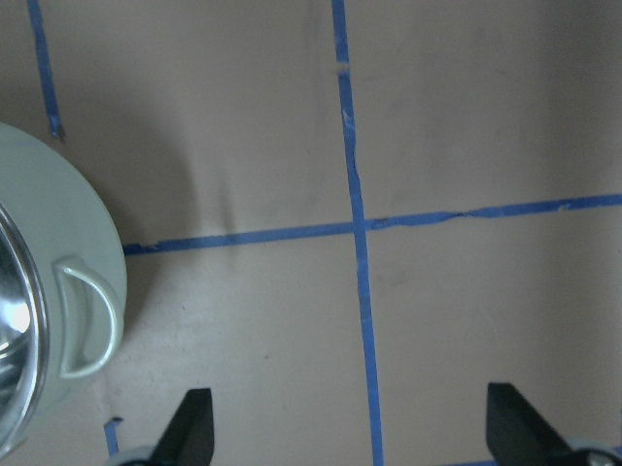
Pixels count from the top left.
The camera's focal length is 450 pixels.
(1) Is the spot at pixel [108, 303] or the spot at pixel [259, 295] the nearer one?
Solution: the spot at pixel [108, 303]
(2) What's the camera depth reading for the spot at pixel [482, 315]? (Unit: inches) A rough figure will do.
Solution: about 16 inches
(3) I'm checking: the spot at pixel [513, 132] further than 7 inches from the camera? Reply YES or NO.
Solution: YES
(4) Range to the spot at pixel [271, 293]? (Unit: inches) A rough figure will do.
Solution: about 16 inches
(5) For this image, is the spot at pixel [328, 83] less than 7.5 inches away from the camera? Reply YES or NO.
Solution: NO
